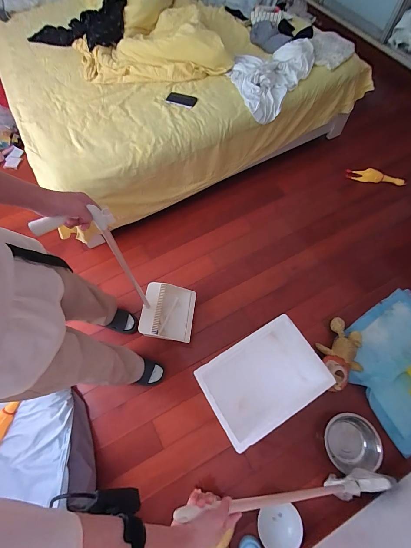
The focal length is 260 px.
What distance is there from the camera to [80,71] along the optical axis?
1.436 m

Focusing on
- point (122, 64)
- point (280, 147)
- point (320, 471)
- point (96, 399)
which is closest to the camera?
point (320, 471)

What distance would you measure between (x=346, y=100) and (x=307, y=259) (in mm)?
996

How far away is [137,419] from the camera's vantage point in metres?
1.114

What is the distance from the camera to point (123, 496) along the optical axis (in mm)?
377

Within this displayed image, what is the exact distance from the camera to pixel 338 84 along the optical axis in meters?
1.437

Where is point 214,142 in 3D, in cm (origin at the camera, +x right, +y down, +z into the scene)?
(4.6, -65.3, 127.6)

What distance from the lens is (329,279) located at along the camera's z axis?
55.13 inches

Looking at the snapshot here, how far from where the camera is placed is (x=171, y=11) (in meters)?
1.432

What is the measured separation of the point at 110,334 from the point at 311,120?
165.2cm

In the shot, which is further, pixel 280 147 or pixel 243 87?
pixel 280 147

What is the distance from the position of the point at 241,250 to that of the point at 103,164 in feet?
2.710

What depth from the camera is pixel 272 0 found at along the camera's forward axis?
1.473m

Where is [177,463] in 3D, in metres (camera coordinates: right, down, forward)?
(-0.118, 0.795, 1.080)

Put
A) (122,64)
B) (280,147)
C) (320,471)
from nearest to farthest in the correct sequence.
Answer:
(320,471) < (122,64) < (280,147)

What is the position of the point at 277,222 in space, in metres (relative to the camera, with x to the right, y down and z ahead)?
(0.442, -0.317, 1.574)

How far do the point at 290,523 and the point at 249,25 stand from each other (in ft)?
8.270

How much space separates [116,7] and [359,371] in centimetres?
222.0

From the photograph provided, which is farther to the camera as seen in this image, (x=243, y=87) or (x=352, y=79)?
(x=352, y=79)

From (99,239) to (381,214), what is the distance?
168.4 centimetres

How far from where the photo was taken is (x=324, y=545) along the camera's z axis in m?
0.872

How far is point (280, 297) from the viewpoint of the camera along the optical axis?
1.338m

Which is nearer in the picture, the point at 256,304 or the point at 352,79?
the point at 256,304
